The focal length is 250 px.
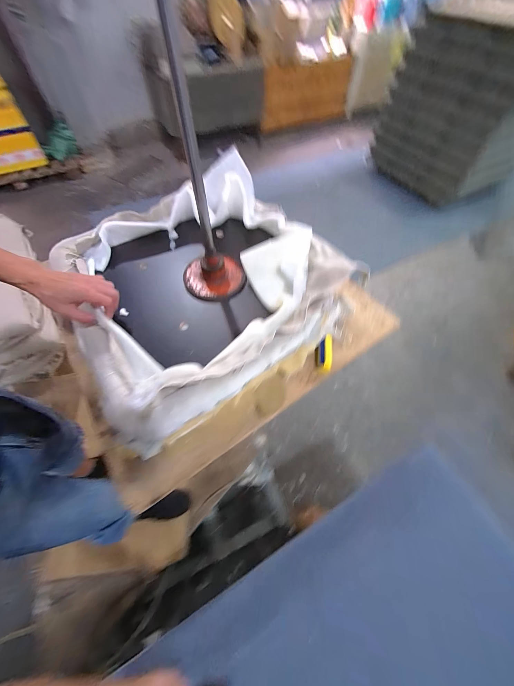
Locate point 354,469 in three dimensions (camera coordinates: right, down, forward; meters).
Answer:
(0.575, 0.744, 1.467)

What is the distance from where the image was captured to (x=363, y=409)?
1693 millimetres

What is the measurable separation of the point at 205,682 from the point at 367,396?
5.174 ft

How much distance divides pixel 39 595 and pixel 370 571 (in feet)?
3.87

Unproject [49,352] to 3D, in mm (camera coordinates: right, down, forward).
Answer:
(-1196, 55, 1437)

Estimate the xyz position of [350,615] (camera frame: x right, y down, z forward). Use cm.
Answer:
(21.4, 62.0, 56.9)

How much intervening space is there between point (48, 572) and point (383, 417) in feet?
5.94

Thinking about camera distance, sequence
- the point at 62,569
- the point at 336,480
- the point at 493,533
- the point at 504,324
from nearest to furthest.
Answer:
1. the point at 493,533
2. the point at 62,569
3. the point at 336,480
4. the point at 504,324

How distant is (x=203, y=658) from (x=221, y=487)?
0.63 meters

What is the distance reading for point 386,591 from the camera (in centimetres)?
58.6

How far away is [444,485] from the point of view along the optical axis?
709mm

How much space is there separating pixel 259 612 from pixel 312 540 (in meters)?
0.19

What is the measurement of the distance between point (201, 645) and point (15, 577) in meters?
1.10

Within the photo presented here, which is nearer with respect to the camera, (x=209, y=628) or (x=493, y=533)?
(x=209, y=628)

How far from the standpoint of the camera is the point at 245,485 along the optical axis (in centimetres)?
134.8

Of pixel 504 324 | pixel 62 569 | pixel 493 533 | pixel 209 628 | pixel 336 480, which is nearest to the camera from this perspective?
pixel 209 628

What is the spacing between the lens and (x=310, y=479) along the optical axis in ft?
4.92

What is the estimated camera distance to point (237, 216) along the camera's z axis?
0.73m

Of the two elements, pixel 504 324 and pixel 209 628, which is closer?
pixel 209 628

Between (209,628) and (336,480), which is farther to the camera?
(336,480)

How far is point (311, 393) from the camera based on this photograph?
70.68 inches

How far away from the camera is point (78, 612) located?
0.93 m

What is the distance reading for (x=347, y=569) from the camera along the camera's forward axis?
0.61m
